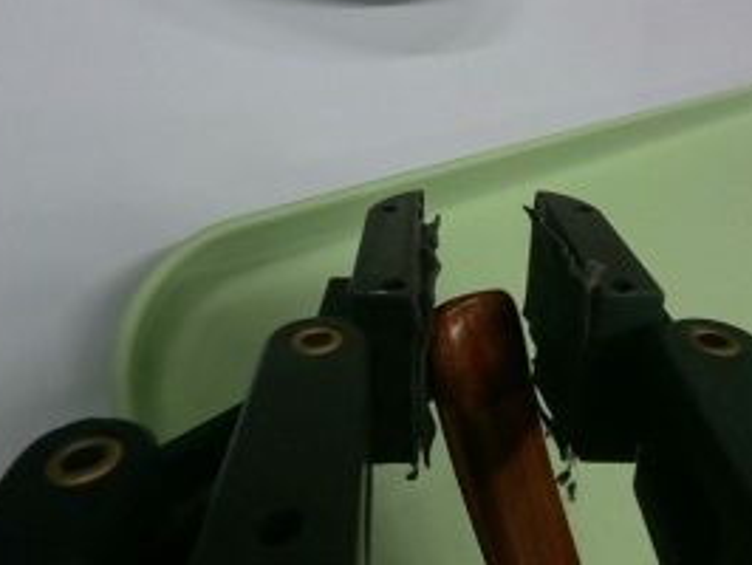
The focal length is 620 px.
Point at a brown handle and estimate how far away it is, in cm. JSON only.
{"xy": [476, 357], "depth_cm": 8.5}
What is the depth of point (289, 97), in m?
0.176
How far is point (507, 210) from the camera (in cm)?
18.2
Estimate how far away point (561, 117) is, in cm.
22.7
